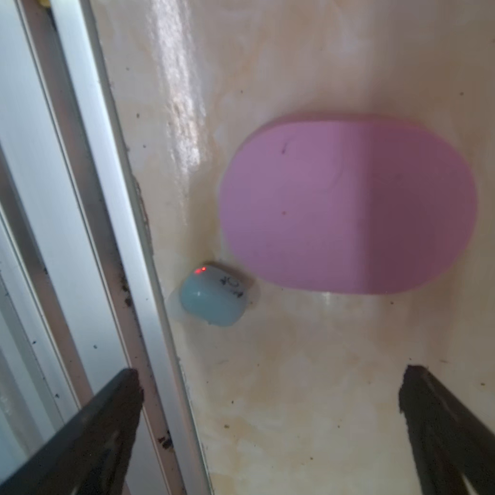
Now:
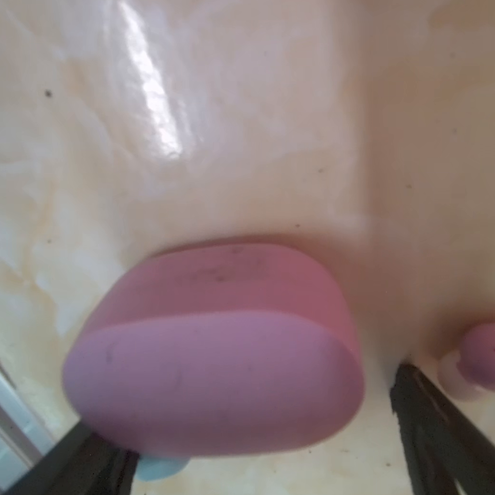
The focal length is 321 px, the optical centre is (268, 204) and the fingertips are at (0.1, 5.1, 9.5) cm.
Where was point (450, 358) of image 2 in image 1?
out of view
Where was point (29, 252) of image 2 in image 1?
[220, 102]
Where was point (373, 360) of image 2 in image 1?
[491, 246]
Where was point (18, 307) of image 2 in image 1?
[189, 161]
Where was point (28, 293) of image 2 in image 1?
[204, 146]
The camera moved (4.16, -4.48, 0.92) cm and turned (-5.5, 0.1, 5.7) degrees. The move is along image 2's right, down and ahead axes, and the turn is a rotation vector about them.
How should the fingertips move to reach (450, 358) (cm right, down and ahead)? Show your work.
Same point in image 1: out of view, so can't triangulate
Depth by eye ~ 9.0 cm
Right of the camera ~ 5.1 cm
Down from the camera ~ 4.0 cm
Offset = (right, down, depth) - fingertips = (5.1, 4.0, 9.0) - (0.1, 5.1, 9.5) = (5.0, -1.1, -0.5) cm
Is that point where the fingertips would close? no
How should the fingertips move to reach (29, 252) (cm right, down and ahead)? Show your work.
Same point in image 1: (220, 102)
Lens distortion: small
With the camera's turn undone = (220, 102) rotated by (5.5, -0.1, -5.7) degrees = (206, 73)
Disparity in y = 73 - 252 = -179 px
Pixels from centre = 73 - 204 = -131 px
Depth = (focal length * move down - pixels from centre * move ahead) / disparity = (321 * (-4.48) - (-131) * 0.92) / (-179) = (-1438.08 - (-120.52)) / (-179) = -1317.56 / (-179) = 7.4 cm
Right of the camera = (x - centre x) * depth / focal length = (29 - 268) * 7.4 / 321 = -5.5 cm
Down from the camera = (y - centre y) * depth / focal length = (252 - 204) * 7.4 / 321 = 1.1 cm
Offset = (right, down, depth) - fingertips = (-5.5, 1.1, 7.4) - (0.1, 5.1, 9.5) = (-5.6, -4.0, -2.1) cm
Is that point where the fingertips would close? no
